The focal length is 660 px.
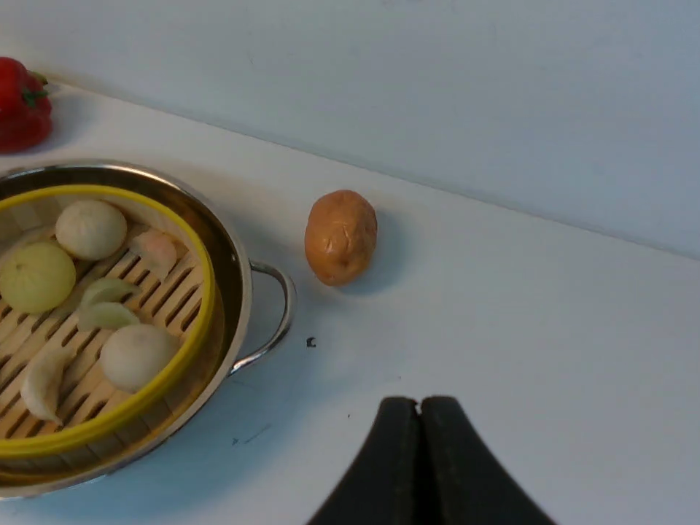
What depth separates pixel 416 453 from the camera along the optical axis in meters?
0.094

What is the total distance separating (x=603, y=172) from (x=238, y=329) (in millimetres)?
343

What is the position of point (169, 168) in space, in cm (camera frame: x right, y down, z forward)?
(-17.5, -9.2, 66.2)

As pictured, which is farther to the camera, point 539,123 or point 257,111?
point 257,111

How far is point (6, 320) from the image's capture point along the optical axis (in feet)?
1.676

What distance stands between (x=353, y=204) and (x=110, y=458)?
0.269 m

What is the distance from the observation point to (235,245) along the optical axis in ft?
1.699

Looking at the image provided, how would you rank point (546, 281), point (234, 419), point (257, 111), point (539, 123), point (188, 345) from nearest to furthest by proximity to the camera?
point (188, 345) → point (234, 419) → point (539, 123) → point (546, 281) → point (257, 111)

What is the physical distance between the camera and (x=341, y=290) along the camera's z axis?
587 millimetres

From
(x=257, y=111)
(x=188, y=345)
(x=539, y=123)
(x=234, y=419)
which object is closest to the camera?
(x=188, y=345)

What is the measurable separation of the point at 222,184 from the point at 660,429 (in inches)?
17.70

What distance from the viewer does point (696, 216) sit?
0.580 m

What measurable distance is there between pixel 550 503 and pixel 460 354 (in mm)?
136

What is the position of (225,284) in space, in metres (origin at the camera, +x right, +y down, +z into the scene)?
(-0.094, 0.017, 0.513)

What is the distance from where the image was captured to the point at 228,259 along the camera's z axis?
522 mm

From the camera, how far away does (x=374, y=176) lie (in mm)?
665

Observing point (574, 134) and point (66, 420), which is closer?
point (66, 420)

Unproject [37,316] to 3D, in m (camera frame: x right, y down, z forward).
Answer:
(-0.232, 0.040, 0.513)

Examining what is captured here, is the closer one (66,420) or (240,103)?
(66,420)

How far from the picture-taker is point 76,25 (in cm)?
64.8

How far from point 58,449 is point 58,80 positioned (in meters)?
0.449

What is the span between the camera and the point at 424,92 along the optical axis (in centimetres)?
57.2

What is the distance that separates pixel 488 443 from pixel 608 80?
11.68 inches
